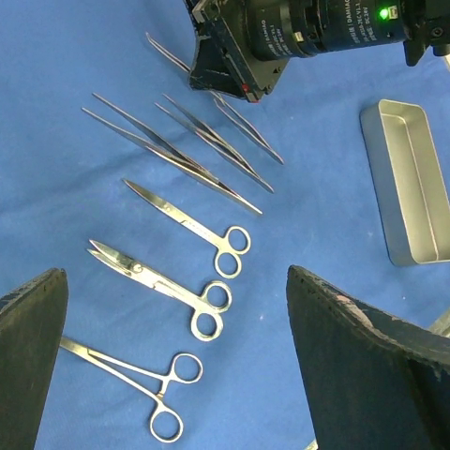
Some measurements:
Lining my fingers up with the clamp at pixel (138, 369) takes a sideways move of 1.2in to the left.
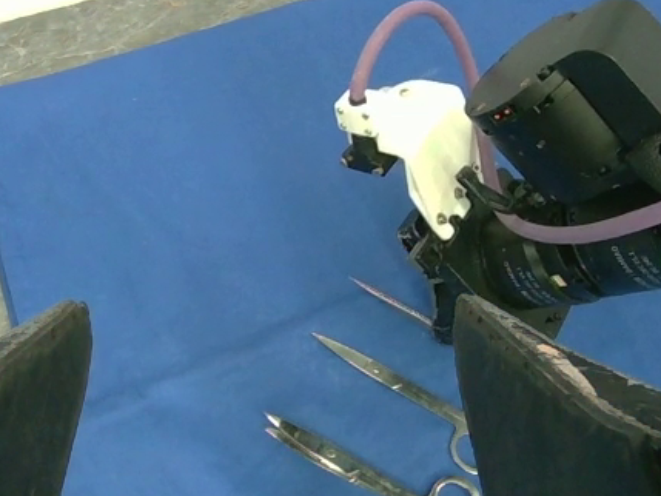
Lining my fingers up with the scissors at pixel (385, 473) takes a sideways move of 2.6in to the right.
